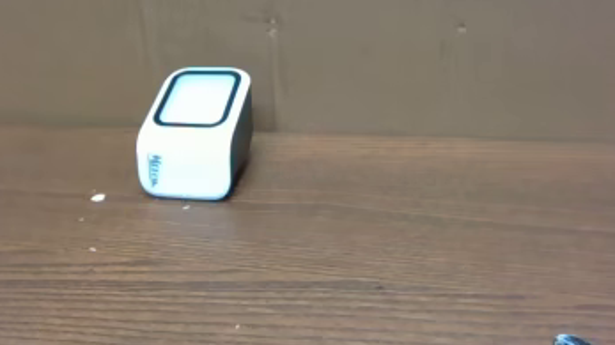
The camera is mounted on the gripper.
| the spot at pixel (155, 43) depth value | 65.3 cm. |
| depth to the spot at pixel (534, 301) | 39.4 cm. |
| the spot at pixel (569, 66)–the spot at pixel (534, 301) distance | 29.2 cm. |
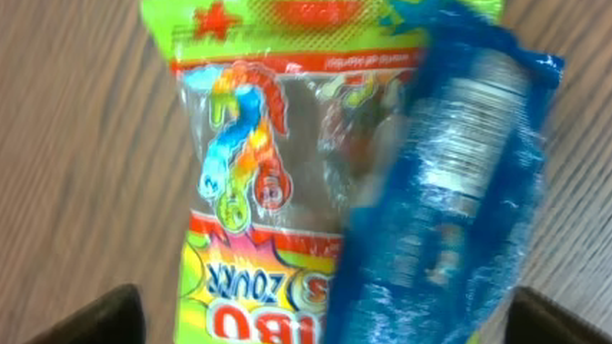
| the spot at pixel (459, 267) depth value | 15.5 cm. |
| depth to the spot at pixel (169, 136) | 22.7 cm. |
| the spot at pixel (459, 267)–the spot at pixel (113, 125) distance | 17.3 cm. |
